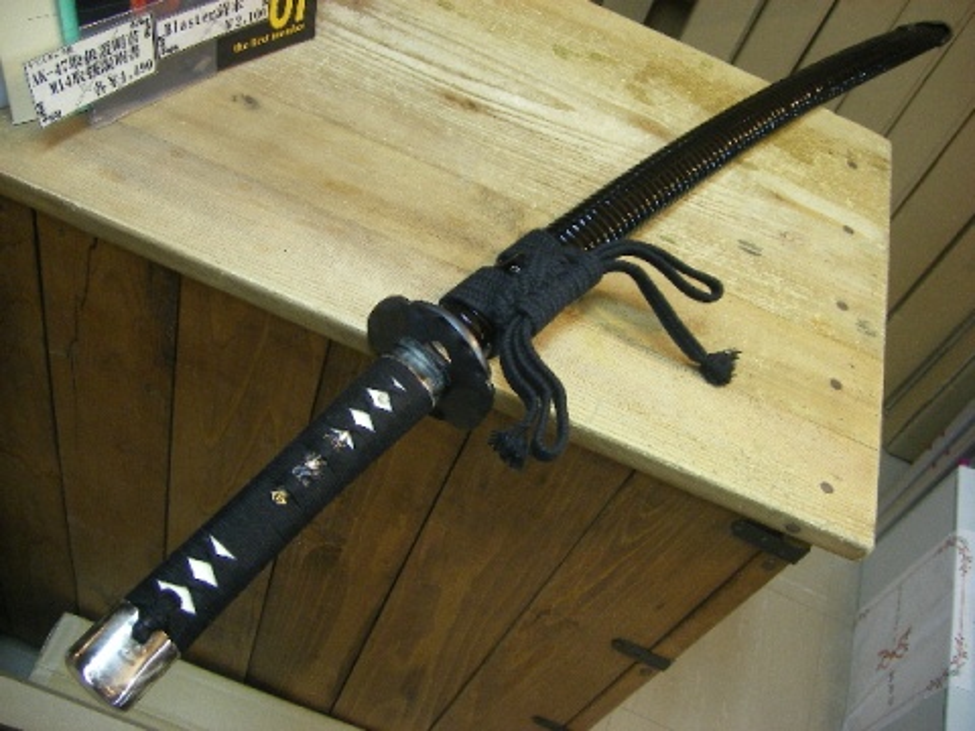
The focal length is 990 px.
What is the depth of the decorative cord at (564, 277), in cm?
63.9
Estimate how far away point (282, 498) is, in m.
0.492
